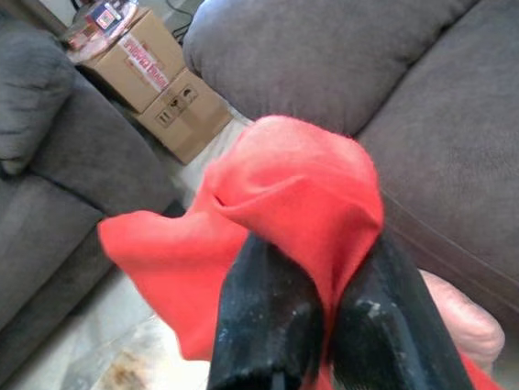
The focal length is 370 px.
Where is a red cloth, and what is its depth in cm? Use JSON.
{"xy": [294, 183], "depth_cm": 5.8}
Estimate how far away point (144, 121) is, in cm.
111.1
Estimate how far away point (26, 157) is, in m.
0.80
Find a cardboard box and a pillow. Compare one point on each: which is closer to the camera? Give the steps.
Cardboard box: pixel (188, 115), depth ≈ 118.3 cm
Pillow: pixel (33, 73), depth ≈ 74.3 cm
Compare the depths: 74.3 < 118.3
Closer: pillow
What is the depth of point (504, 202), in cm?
31.8
